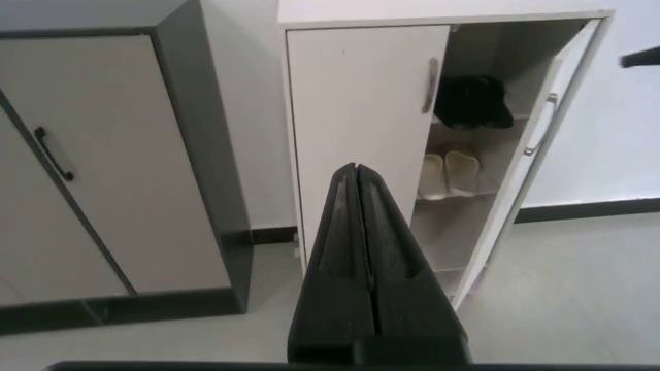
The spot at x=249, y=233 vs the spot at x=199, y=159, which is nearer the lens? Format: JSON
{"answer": "spot at x=199, y=159"}

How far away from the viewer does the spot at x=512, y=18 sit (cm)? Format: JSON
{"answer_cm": 46.7}

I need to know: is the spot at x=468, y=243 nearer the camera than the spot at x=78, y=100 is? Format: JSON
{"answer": false}

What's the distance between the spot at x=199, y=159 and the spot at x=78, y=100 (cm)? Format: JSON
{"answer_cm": 19.3}

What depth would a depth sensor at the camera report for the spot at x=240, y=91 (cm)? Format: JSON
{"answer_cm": 76.7}

